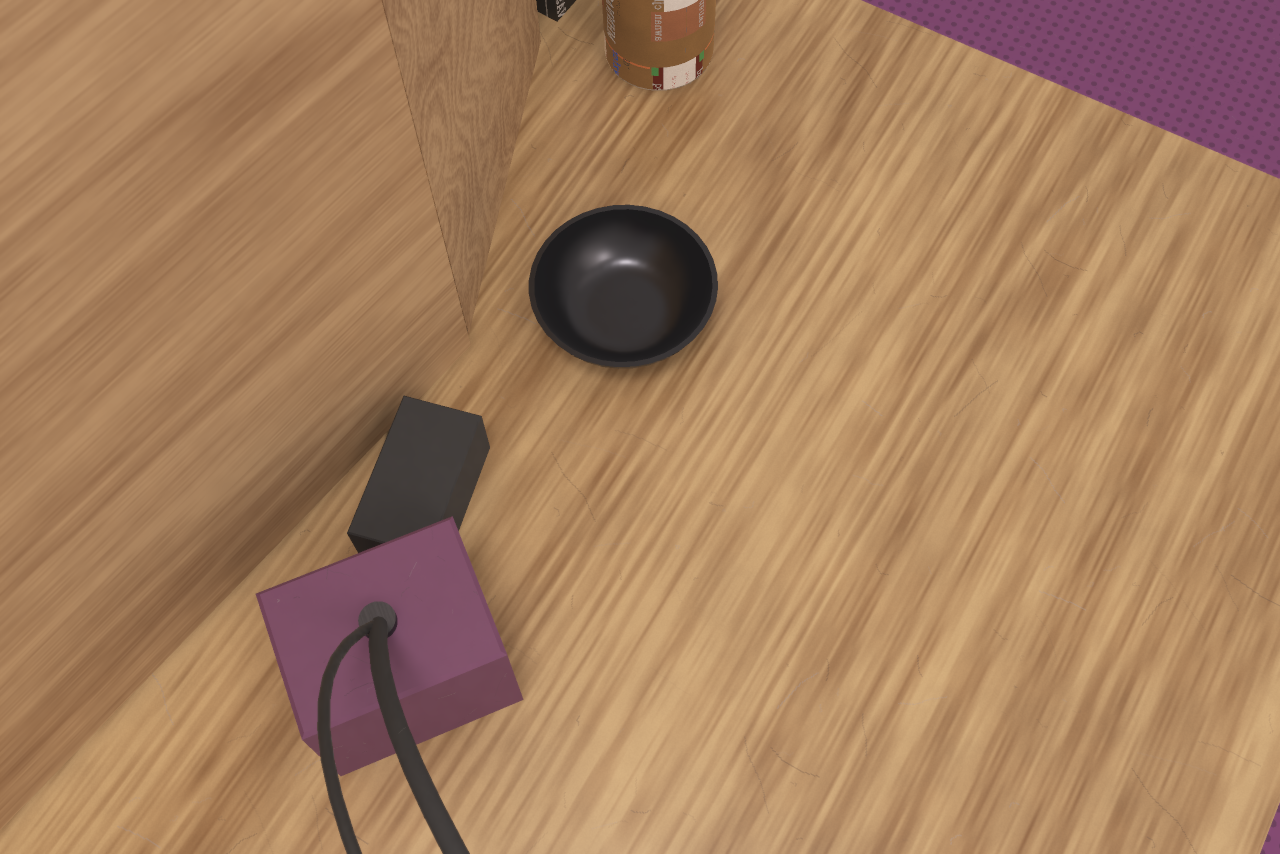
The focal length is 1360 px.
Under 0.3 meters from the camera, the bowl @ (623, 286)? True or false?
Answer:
False.
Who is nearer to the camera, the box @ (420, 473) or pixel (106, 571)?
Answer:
Pixel (106, 571).
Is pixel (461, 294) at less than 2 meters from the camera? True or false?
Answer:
True.
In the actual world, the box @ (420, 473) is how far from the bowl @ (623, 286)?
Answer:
0.16 meters.
